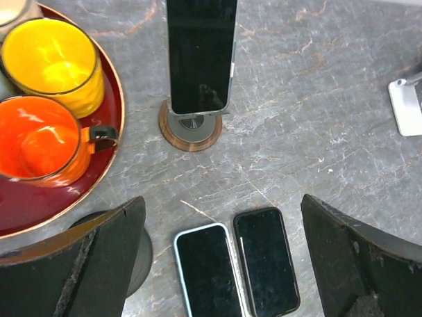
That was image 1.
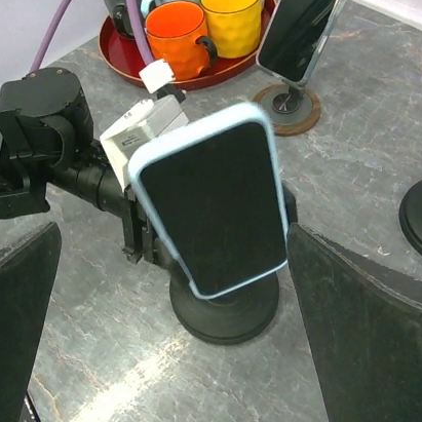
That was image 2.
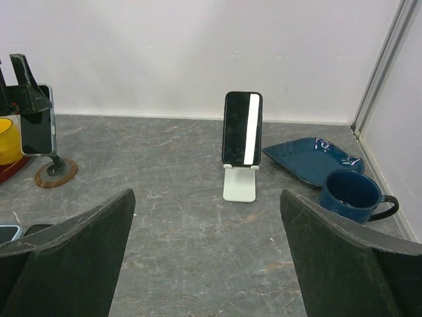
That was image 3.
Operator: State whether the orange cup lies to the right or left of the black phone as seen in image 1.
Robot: Left
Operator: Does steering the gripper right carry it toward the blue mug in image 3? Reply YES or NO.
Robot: YES
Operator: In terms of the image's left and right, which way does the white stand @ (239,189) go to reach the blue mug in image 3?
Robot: Right
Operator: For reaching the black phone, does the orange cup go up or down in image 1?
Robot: Down
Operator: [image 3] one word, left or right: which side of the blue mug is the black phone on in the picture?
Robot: Left
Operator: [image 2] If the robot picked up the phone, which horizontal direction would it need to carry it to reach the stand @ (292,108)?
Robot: Right
